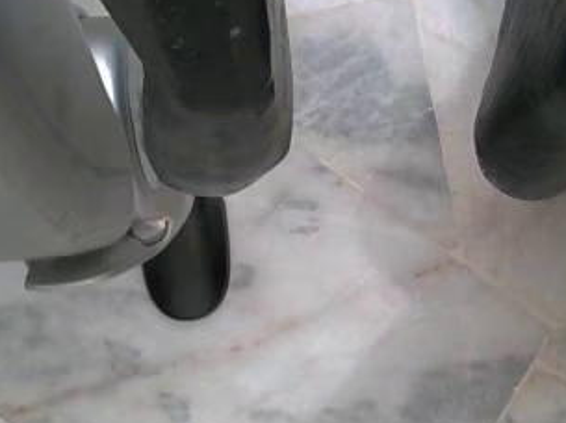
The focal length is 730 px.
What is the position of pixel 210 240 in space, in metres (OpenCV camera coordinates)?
(-0.056, 0.022, 0.577)

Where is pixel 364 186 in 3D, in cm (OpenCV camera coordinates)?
(7.0, -2.1, 62.4)

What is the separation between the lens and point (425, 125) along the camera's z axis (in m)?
0.63

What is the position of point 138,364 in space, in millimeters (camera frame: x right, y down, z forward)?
(-115, 123, 601)

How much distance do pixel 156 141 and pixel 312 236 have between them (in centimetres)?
53.1

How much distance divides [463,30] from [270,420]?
1.228 ft

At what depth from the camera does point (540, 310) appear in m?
0.63

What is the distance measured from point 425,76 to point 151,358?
0.33 m

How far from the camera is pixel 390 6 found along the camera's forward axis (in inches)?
25.08

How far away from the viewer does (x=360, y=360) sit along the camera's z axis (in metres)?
0.61

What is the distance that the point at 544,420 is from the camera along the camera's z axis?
0.62 meters

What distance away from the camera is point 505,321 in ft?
2.04

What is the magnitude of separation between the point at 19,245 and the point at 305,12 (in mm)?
475

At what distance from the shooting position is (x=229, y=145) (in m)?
0.08

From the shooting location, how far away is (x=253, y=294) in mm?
611

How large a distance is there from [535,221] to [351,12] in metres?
0.24

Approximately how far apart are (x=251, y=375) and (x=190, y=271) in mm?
102

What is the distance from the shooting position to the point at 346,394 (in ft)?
2.00
